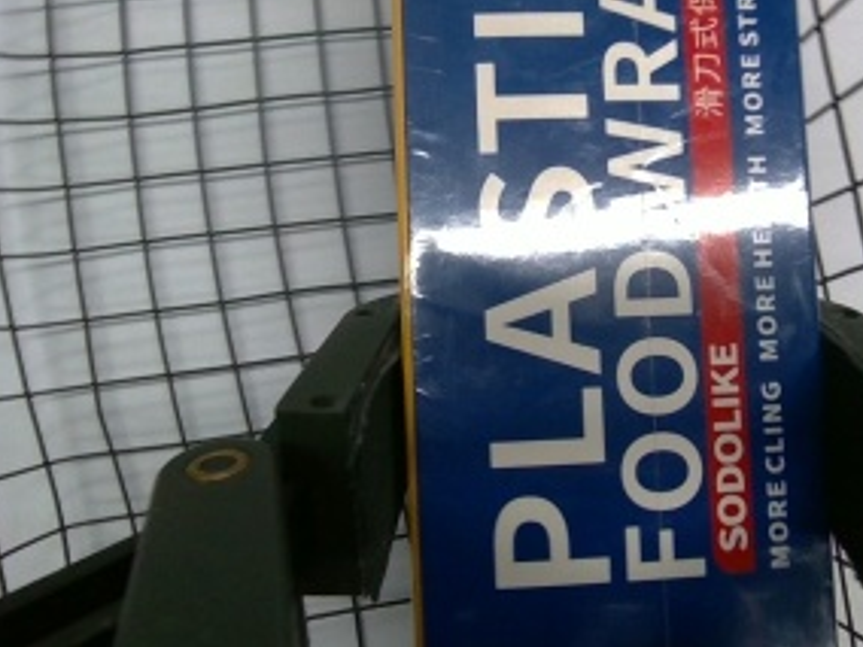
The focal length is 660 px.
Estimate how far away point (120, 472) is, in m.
0.14
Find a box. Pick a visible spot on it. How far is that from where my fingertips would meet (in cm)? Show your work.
Where the fingertips would meet: pixel (590, 346), depth ≈ 11.2 cm
Box: pixel (618, 530), depth ≈ 7.3 cm
Forward = object depth - fingertip depth = 7.3 - 11.2 = -3.9 cm
Right of the fingertips ≈ 0.0 cm
Down from the fingertips ≈ 2.0 cm
Total distance = sqrt(forward^2 + right^2 + down^2) = sqrt((-3.9)^2 + 0.0^2 + 2.0^2) = 4.4 cm
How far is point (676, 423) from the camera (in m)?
0.07
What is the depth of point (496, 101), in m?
0.08
